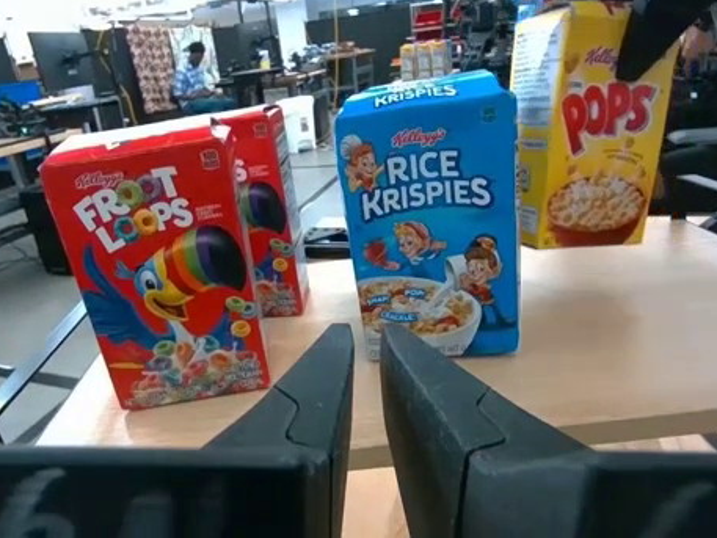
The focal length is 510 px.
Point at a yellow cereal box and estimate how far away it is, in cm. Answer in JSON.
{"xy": [592, 116], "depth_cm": 27.3}
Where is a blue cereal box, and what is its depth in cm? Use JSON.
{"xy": [424, 130], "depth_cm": 20.9}
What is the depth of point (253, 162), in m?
0.272
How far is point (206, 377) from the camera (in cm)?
23.5
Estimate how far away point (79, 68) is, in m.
3.562
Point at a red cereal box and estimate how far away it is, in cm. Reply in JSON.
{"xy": [138, 182], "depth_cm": 19.9}
